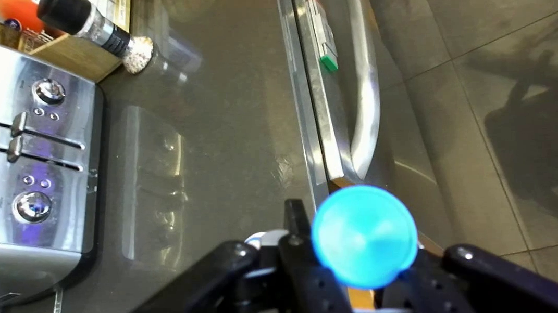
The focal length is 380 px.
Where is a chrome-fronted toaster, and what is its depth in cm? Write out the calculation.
Position in the image: (14, 109)
Edge pixels: (14, 50), (14, 302)
Size in pixels = 302 - 50 = 252 px
True size ≈ 33.8 cm
Distance from the camera = focal length × true size / size in pixels = 380 × 33.8 / 252 = 51.0 cm
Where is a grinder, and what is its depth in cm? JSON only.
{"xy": [72, 16], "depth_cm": 48.7}
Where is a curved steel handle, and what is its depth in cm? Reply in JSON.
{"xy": [366, 130], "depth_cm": 42.1}
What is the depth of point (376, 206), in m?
0.125
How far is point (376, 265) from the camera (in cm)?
11.6
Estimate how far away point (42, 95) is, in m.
0.502
